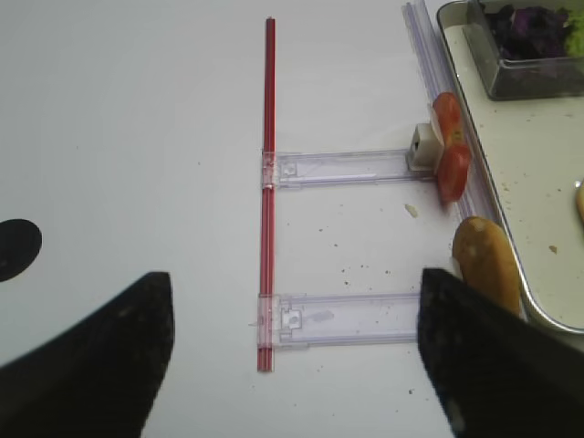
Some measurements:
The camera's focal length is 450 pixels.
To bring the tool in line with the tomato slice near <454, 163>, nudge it right.
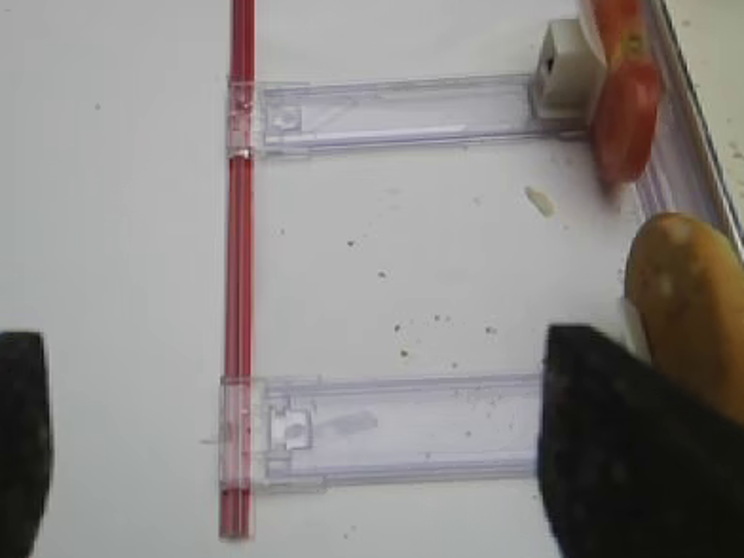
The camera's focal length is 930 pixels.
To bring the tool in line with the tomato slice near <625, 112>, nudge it right.
